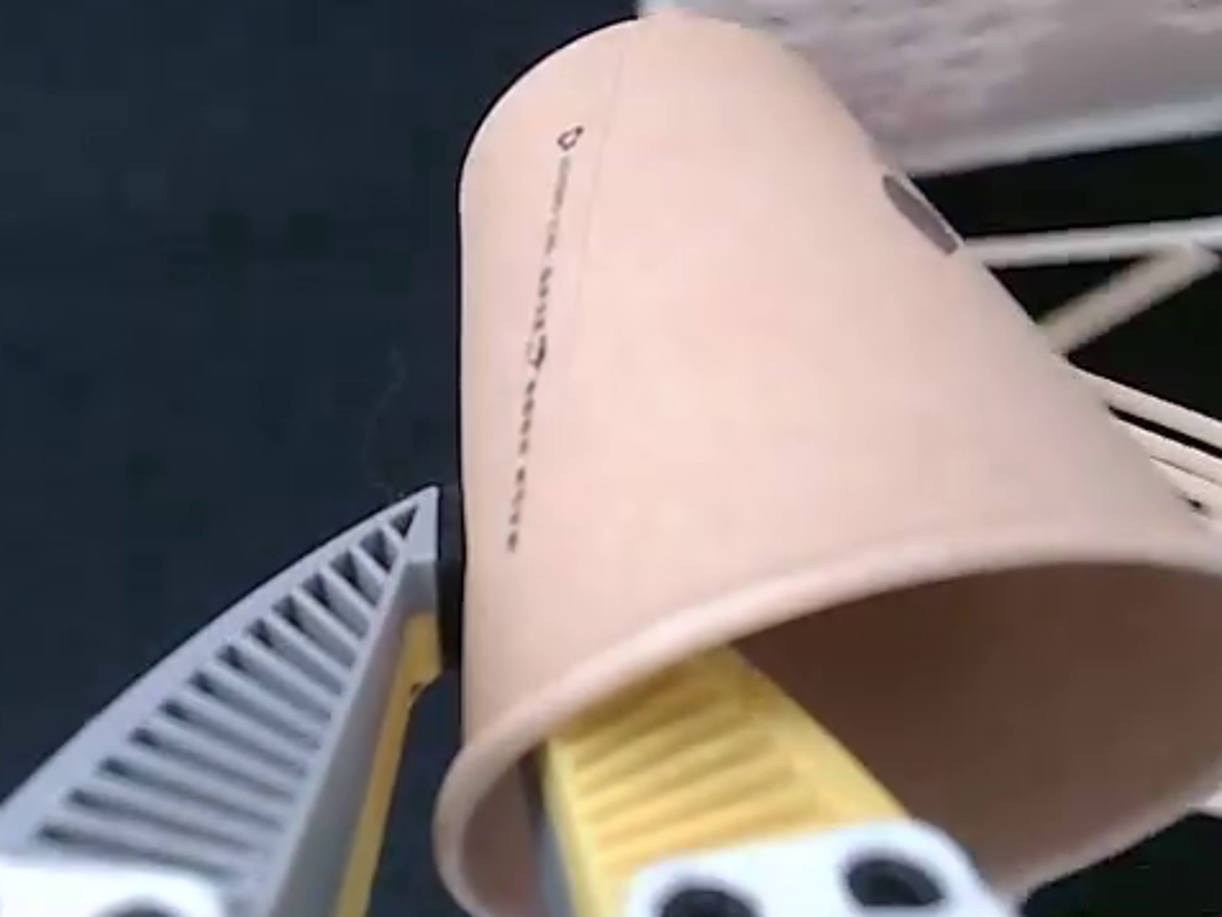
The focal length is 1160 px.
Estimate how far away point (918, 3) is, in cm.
22.0
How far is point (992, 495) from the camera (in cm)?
8.4
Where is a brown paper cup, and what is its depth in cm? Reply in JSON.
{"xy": [792, 487], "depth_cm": 8.7}
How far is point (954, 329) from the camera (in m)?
0.102
